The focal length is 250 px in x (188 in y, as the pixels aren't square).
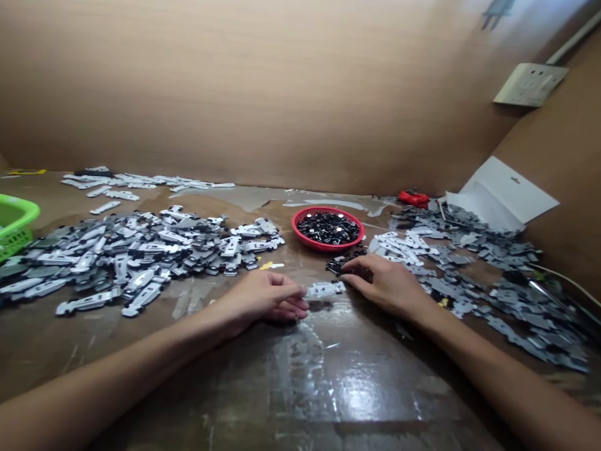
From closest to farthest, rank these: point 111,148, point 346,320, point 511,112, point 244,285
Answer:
point 244,285
point 346,320
point 511,112
point 111,148

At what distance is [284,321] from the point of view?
1.134 feet

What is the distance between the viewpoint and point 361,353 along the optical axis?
13.06 inches

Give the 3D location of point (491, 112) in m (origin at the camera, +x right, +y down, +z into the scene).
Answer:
(0.419, -0.331, 0.517)

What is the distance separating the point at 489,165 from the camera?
2.010 ft

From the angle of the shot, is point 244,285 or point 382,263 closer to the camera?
point 244,285

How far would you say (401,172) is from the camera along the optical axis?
635 millimetres

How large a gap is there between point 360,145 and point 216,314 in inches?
20.24

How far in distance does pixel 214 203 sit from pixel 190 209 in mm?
56

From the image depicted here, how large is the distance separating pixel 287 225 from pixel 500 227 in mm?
487

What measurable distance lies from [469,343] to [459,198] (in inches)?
20.38

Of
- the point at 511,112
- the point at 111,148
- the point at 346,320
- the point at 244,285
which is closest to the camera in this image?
the point at 244,285

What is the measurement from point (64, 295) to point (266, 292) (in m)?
0.290

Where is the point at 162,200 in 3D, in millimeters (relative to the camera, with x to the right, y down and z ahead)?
(-318, -76, 555)

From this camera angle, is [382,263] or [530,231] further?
[530,231]

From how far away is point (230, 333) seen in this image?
11.09 inches

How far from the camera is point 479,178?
0.642m

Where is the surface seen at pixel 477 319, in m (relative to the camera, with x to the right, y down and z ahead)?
(0.265, 0.186, 0.402)

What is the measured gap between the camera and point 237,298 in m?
0.283

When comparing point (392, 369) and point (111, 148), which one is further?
point (111, 148)

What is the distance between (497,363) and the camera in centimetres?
29.3

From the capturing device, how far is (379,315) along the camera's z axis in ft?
1.251

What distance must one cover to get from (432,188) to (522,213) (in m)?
0.219
